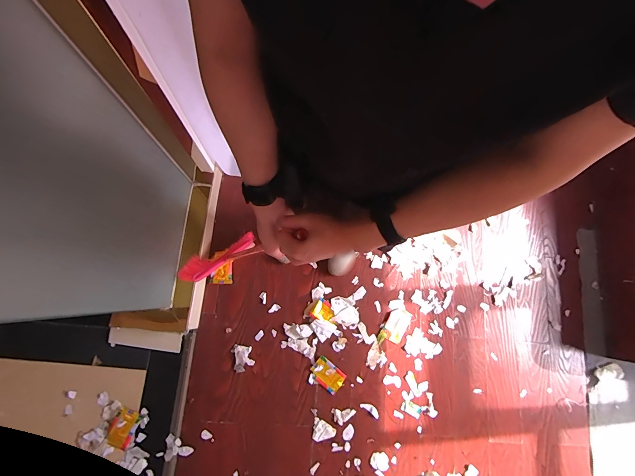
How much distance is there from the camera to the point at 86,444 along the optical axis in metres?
1.162

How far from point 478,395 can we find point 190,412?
1186mm

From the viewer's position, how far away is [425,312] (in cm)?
137.1

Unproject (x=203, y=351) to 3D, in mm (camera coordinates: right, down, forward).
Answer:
(-462, 462, 1254)

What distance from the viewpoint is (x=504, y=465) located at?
1.244 m

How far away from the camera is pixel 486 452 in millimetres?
1254

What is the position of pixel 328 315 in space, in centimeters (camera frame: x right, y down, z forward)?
(4.6, 33.2, 132.2)

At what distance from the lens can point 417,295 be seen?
1389 mm

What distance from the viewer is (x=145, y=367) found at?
123.3 centimetres

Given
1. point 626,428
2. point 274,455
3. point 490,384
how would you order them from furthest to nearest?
point 626,428, point 490,384, point 274,455

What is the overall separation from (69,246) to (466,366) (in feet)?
4.846

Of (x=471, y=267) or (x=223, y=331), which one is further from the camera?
(x=471, y=267)

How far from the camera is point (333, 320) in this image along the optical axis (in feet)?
4.321

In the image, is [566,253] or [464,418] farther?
[566,253]

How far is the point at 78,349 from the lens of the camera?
122.3 cm

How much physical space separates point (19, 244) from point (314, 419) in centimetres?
110.7

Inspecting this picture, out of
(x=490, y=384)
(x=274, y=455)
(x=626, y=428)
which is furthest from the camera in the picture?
(x=626, y=428)

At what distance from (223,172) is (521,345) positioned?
1.555m

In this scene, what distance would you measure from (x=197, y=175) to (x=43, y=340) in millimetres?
871

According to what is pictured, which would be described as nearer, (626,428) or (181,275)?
(181,275)

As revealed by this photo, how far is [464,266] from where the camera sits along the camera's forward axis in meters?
1.421

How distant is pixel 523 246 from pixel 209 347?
4.899 ft

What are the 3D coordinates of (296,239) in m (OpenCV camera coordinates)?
(-0.031, 0.003, 0.463)
